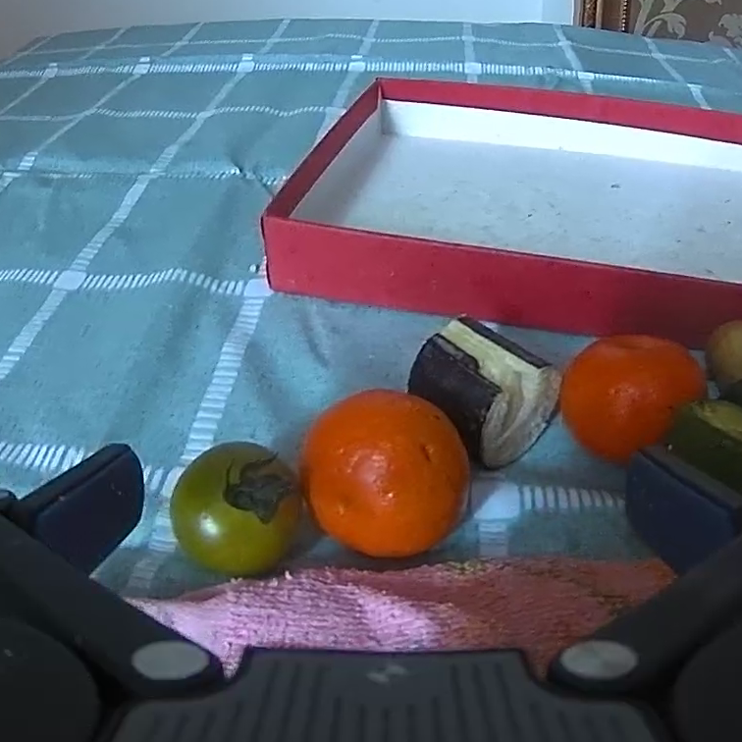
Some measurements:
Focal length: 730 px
Interpolating halfway from the orange located at (x=386, y=468) toward the olive-green round fruit located at (x=234, y=500), is the new point to the left or right of where you started? Left.
To carry something from the olive-green round fruit located at (x=234, y=500) over to the orange located at (x=386, y=468), which direction in the camera image does the arm travel, left or right? Right.
In a per-half count of items, which half's total, right or left, does the pink towel located at (x=533, y=606) add to? Right.
